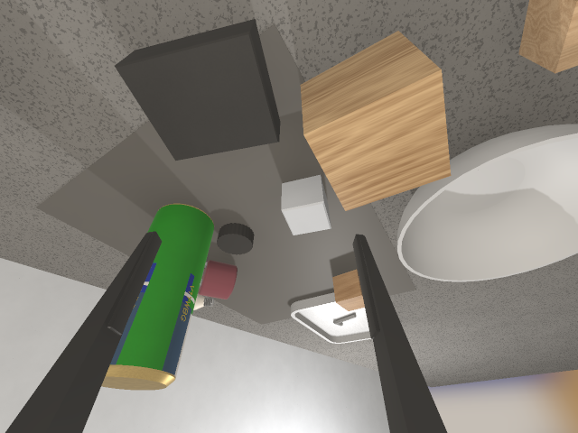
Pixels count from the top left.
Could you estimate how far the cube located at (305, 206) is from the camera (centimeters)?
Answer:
18.7cm
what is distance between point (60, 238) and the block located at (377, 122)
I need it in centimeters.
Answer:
32.8cm
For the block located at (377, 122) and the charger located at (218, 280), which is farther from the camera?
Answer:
The charger
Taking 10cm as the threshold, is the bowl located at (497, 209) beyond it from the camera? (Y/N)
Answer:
Y
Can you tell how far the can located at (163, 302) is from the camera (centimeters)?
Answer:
17.0cm
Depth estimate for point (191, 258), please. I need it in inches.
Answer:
7.9in
